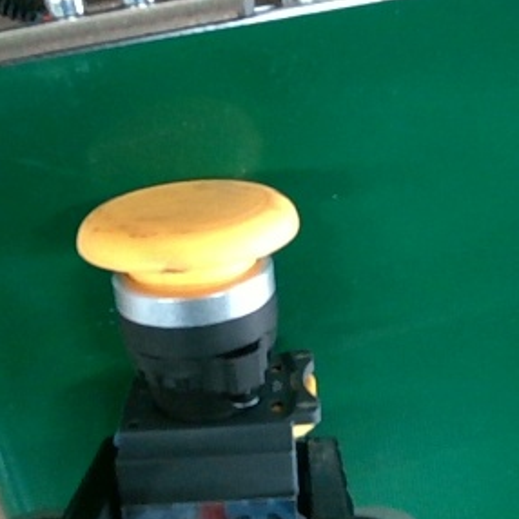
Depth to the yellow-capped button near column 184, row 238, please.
approx. 11.4 cm
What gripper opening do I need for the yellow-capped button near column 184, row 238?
approx. 3.6 cm
